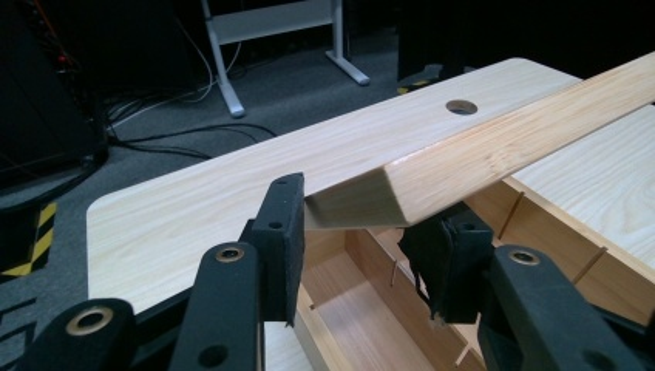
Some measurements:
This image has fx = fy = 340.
Distance of the surface at (x=37, y=95) from the lens?
=> 1.28 meters
Which one is closer up, the surface at (x=380, y=31) or the surface at (x=567, y=226)?
=> The surface at (x=567, y=226)
Please give distance of the surface at (x=220, y=31) from the surface at (x=567, y=226).
=> 1.97 meters
I'd like the distance from the camera to the surface at (x=374, y=36).
=> 2.61 meters
Can you tell how far the surface at (x=465, y=99) is from the camera?
=> 0.57 meters
